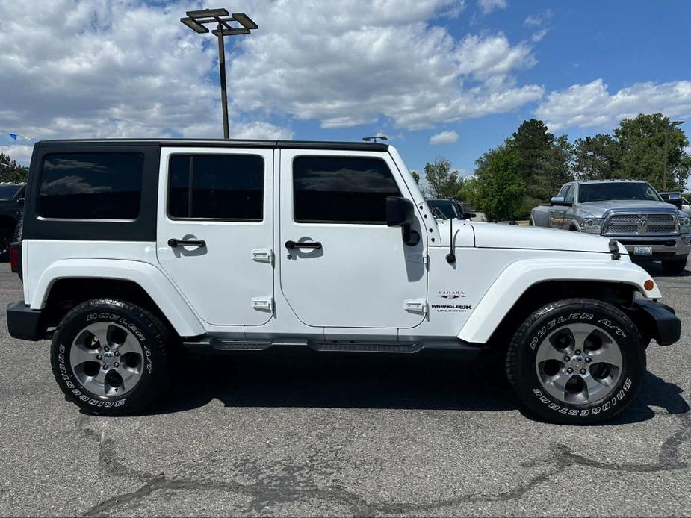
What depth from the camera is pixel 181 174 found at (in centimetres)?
366

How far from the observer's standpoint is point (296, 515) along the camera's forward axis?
2.54 meters

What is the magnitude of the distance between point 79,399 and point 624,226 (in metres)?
9.43

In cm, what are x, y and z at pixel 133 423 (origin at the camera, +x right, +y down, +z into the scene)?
(-148, 115, 362)

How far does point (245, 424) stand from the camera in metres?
3.57

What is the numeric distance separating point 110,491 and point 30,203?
2.16 m

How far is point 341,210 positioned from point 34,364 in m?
3.46

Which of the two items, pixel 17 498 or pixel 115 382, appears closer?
pixel 17 498

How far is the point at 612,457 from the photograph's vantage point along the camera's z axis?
3.08m

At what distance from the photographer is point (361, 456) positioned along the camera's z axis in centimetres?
311

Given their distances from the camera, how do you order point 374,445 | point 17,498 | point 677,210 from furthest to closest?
point 677,210, point 374,445, point 17,498

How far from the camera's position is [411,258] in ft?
11.7

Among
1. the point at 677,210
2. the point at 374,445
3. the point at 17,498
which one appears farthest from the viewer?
the point at 677,210

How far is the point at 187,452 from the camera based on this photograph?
3.18 metres

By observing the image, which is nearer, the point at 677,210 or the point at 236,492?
the point at 236,492

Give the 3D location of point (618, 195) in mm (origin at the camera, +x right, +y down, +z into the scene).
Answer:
(5747, -1327, 10898)

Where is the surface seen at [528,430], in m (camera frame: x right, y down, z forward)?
(1.22, 1.14, 3.45)

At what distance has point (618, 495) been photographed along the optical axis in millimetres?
2676

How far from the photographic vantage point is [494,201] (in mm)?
55156

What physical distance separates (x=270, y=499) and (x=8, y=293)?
26.2 ft

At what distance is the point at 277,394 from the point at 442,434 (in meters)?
1.36

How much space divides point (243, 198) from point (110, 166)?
3.27 feet

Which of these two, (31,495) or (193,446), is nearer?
(31,495)
